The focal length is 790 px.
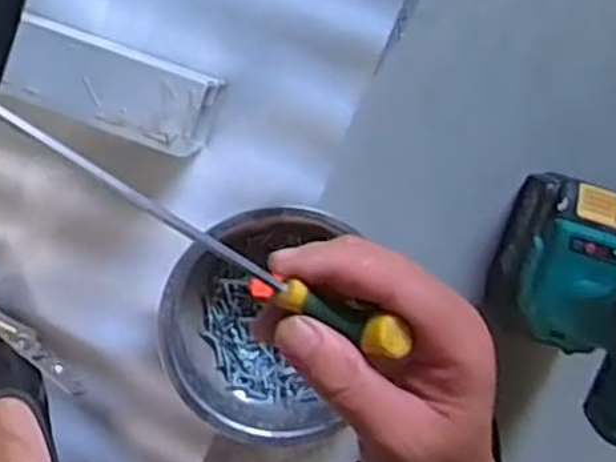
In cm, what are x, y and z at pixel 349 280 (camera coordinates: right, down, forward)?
(1.5, 1.7, 29.4)

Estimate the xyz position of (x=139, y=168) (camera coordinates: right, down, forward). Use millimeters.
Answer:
(-137, -51, 633)

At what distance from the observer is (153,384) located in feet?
2.132

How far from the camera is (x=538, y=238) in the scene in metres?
0.574

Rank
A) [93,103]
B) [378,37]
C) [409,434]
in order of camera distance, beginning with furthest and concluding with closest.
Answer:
[378,37], [93,103], [409,434]

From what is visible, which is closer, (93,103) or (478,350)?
(478,350)

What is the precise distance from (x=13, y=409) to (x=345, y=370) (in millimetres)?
436

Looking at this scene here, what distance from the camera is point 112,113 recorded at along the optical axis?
1.751 ft

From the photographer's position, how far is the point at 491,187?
638 mm

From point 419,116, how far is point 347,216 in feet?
0.317

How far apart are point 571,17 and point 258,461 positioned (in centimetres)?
44.6

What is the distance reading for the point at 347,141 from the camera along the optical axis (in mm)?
621

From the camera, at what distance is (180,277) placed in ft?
1.958

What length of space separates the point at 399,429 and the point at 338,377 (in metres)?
0.028

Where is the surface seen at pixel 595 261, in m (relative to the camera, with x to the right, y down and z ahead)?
(0.187, 0.018, 0.542)

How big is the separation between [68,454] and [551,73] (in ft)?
1.673

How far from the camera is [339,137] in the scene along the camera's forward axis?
621 millimetres

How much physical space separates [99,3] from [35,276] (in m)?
0.232

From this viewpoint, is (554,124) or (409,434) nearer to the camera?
(409,434)

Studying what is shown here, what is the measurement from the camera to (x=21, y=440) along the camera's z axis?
636 mm

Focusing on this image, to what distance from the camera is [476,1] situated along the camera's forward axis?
61.4 cm

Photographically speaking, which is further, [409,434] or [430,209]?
[430,209]

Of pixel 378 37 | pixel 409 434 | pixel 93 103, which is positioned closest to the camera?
pixel 409 434
